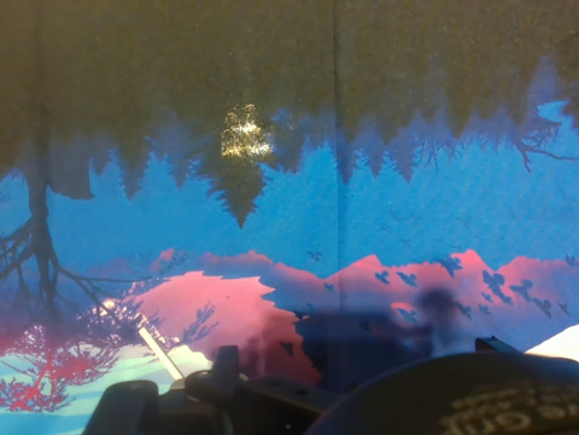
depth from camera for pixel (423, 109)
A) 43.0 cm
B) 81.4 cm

A) 43.0 cm

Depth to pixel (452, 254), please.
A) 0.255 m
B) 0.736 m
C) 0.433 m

C) 0.433 m

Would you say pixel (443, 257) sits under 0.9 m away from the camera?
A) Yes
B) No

A) Yes

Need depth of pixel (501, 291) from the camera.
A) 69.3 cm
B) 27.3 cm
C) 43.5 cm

C) 43.5 cm

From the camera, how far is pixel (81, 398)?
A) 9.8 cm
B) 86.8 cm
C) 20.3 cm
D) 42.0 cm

D) 42.0 cm

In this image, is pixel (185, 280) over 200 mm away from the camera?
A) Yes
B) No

A) Yes

